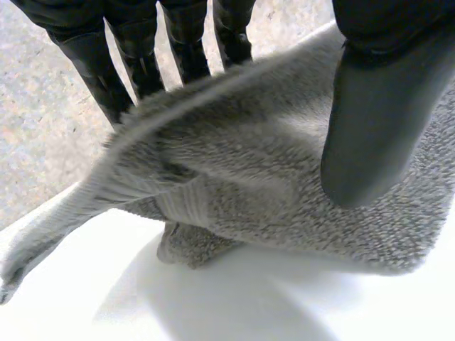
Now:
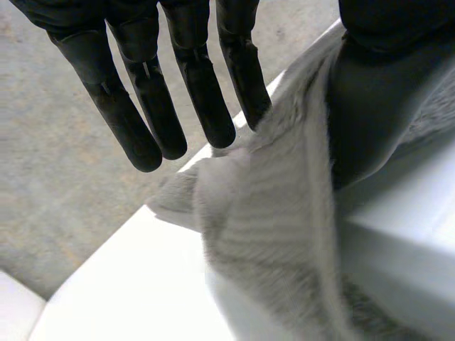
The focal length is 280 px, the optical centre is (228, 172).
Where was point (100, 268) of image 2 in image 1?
[5, 246]
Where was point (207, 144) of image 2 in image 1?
hidden
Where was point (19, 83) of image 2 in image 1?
out of view
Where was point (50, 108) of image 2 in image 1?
out of view
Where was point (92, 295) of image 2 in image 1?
out of view
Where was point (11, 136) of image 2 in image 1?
out of view
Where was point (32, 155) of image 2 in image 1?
out of view
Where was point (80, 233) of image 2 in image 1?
out of view
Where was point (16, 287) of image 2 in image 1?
out of view
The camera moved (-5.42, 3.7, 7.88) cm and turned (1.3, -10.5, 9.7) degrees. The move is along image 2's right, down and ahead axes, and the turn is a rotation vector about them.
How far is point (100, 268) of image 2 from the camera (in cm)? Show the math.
In image 1: (5, 246)
Lens distortion: small
Without the rotation = (5, 246) rotated by (-1.3, 10.5, -9.7) degrees = (91, 273)
Parallax in x = 91 - 100 = -9 px, too small to triangulate
Estimated depth ≈ 46.7 cm
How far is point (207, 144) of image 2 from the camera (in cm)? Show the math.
In image 1: hidden, so can't triangulate
Estimated depth ≈ 63.6 cm
